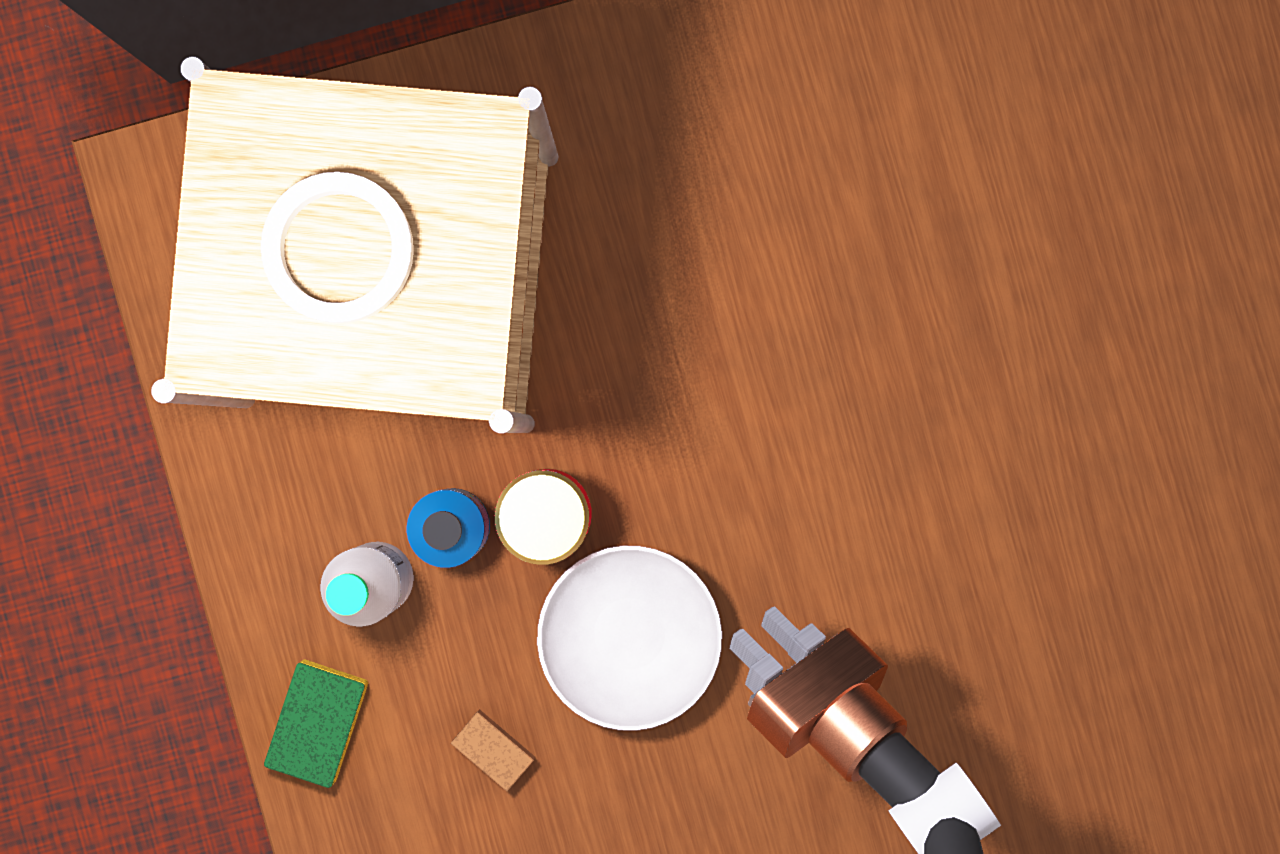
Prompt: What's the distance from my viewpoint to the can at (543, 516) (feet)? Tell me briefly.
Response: 6.8 feet or so.

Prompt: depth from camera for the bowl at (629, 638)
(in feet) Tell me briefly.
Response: Depth: 7.2 feet.

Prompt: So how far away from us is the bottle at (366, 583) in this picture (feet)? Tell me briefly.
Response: Somewhere near 6.5 feet.

